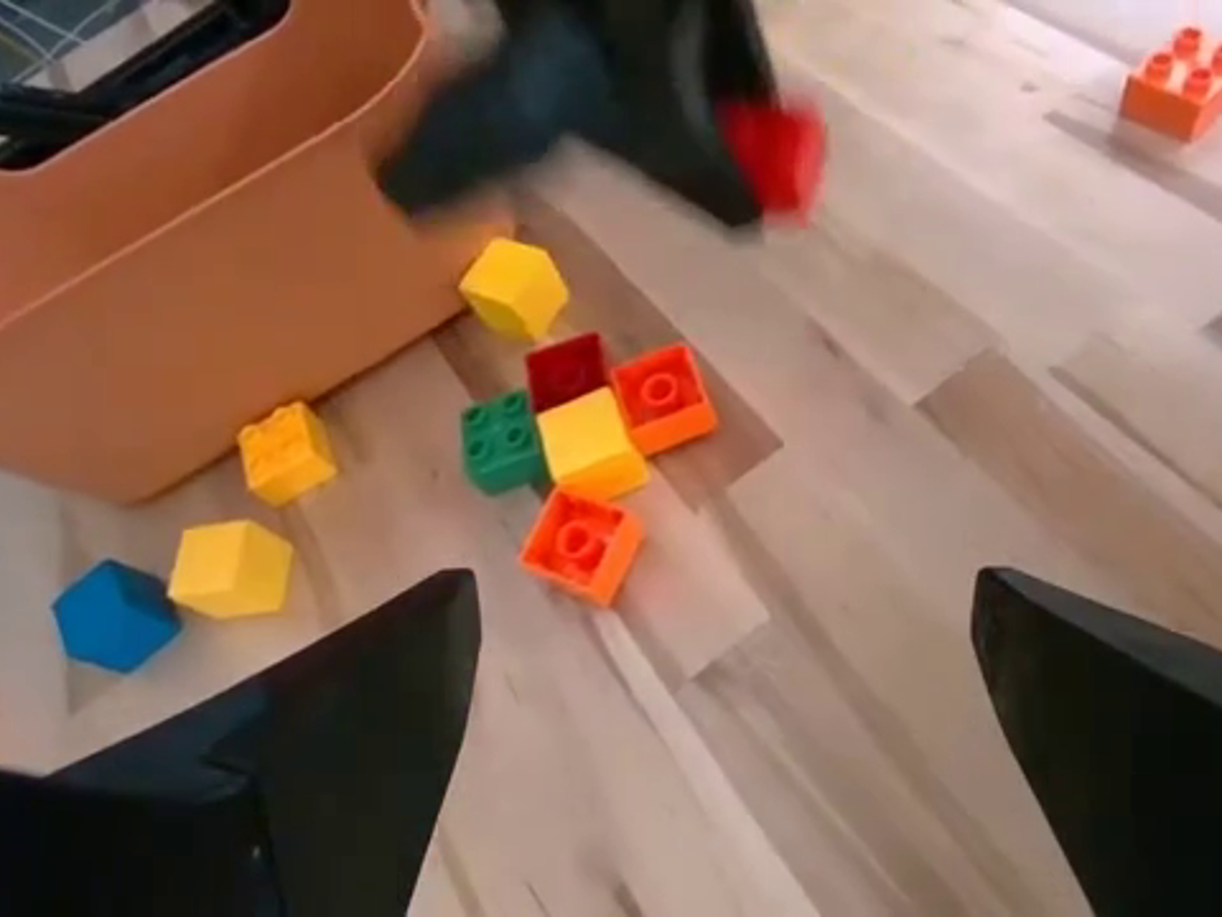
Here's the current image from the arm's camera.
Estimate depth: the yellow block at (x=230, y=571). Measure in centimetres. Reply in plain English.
The distance from the camera to the yellow block at (x=230, y=571) is 31.6 cm.
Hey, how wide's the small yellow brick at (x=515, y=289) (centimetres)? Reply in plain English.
The small yellow brick at (x=515, y=289) measures 4.0 cm across.
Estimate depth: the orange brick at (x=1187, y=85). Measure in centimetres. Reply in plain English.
The camera is separated from the orange brick at (x=1187, y=85) by 31.1 cm.
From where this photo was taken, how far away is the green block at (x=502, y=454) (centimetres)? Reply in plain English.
The camera sees the green block at (x=502, y=454) at a depth of 32.0 cm.
